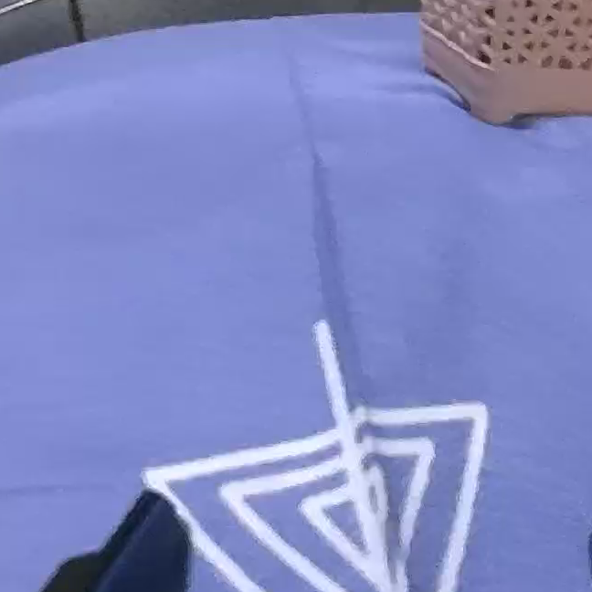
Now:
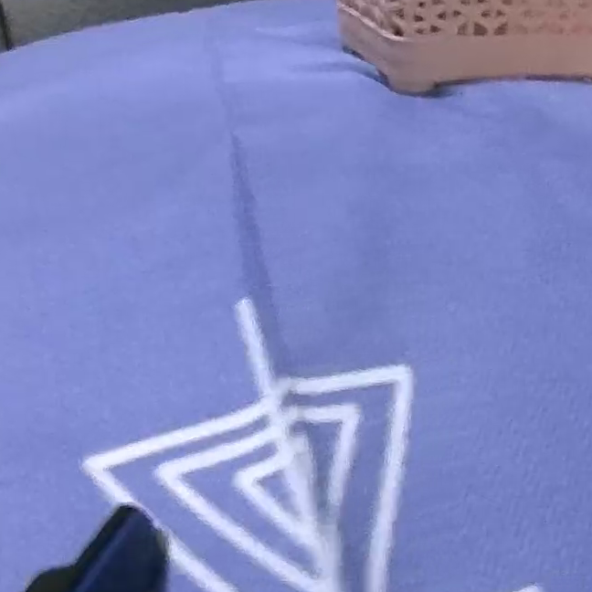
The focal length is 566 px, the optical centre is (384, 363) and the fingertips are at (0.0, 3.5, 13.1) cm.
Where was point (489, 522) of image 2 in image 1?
[556, 570]
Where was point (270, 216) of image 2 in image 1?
[349, 240]
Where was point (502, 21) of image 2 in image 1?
[587, 56]
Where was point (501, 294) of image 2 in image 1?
[579, 338]
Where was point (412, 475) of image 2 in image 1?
[482, 517]
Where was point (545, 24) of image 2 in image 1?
out of view
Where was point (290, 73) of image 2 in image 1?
[372, 91]
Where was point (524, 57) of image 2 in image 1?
out of view
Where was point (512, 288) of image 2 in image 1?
out of view
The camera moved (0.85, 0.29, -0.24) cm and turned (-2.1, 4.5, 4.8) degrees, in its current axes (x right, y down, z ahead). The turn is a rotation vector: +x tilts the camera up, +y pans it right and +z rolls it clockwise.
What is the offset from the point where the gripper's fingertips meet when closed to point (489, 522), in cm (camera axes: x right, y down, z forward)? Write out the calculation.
Match in image 1: (556, 570)
Lens distortion: too large to triangulate
Depth by eye ≈ 12.0 cm
Right of the camera = (x − centre x) × depth / focal length = (489 − 384) × 12.0 / 566 = 2.2 cm
Down from the camera = (y − centre y) × depth / focal length = (522 − 363) × 12.0 / 566 = 3.4 cm
From the fingertips = (right, down, depth) − fingertips = (2.2, 3.4, 12.0) − (0.0, 3.5, 13.1) = (2.2, -0.1, -1.1) cm
Between the fingers? maybe
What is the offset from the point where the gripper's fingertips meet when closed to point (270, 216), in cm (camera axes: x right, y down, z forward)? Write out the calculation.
Match in image 1: (349, 240)
Lens distortion: too large to triangulate
Depth by eye ≈ 17.4 cm
Right of the camera ≈ -3.6 cm
Down from the camera ≈ -4.7 cm
From the fingertips = (right, down, depth) − fingertips = (-3.6, -4.7, 17.4) − (0.0, 3.5, 13.1) = (-3.6, -8.2, 4.3) cm
Between the fingers? no
